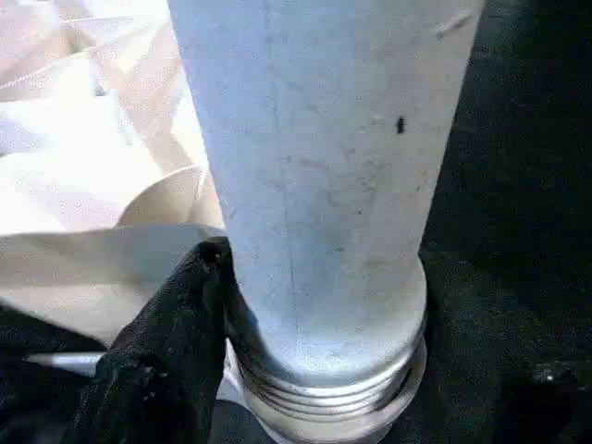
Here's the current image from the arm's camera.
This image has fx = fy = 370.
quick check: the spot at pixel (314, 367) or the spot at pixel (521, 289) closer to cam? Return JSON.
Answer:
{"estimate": "spot at pixel (314, 367)"}
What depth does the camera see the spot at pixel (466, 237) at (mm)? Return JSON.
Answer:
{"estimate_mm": 173}
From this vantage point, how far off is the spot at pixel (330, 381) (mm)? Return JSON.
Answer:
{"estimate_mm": 79}
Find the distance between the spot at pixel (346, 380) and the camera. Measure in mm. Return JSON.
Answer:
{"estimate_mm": 79}
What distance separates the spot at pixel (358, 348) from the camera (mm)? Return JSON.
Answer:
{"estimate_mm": 75}
